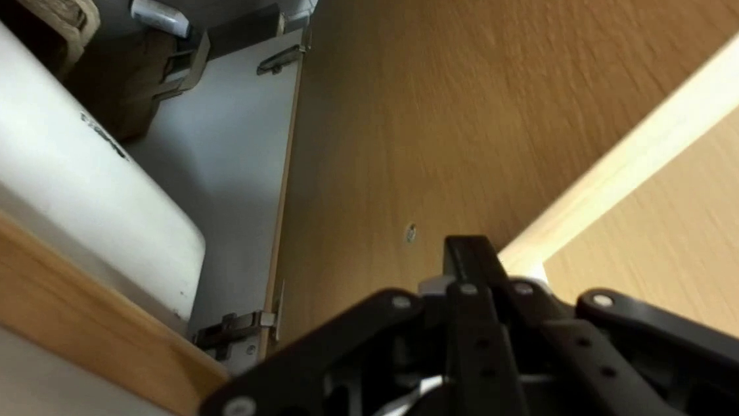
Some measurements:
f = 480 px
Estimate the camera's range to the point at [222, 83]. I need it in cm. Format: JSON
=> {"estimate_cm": 80.4}
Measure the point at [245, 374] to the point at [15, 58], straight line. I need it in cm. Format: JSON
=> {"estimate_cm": 30.3}
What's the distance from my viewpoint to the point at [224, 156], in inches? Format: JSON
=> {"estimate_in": 26.3}
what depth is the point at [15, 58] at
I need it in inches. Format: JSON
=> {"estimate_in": 11.7}
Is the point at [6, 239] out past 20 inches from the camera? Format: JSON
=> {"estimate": false}
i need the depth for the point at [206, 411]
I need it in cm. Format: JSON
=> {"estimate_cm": 8.4}
